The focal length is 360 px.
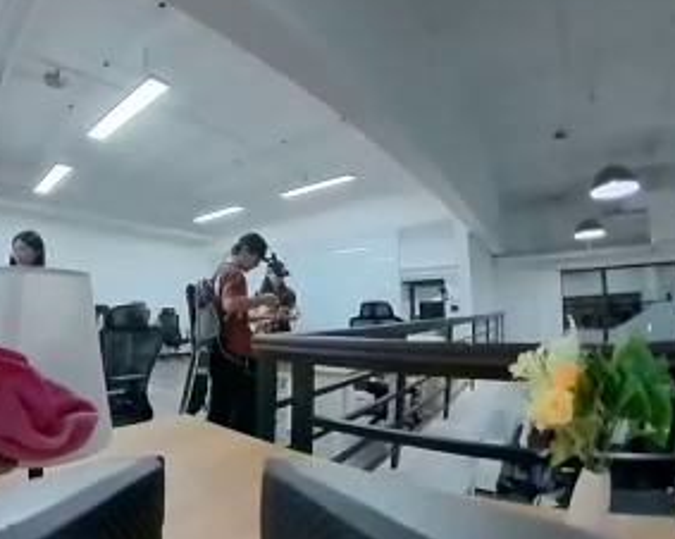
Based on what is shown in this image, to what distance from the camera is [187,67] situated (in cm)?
311.6

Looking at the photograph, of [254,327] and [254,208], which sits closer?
[254,327]

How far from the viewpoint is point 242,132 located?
461.3cm

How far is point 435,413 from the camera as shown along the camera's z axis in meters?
3.151

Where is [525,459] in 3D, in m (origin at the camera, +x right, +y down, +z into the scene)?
(0.431, 0.398, 0.750)

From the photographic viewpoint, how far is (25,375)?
154 mm

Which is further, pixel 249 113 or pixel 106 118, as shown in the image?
pixel 249 113

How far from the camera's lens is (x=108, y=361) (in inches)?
72.96

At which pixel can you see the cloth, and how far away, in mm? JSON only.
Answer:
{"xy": [15, 401], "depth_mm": 144}

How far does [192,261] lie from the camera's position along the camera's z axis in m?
5.873

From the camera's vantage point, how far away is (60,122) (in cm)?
335.2

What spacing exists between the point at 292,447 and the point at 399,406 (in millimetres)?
1326

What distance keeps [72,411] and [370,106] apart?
201.4cm

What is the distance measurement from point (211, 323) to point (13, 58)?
2.988 m

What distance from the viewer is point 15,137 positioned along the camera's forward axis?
3282mm

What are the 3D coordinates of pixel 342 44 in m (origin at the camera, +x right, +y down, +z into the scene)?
(0.079, -1.078, 1.626)

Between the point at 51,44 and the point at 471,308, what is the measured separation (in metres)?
5.728

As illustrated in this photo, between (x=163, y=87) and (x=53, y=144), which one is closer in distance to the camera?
(x=163, y=87)
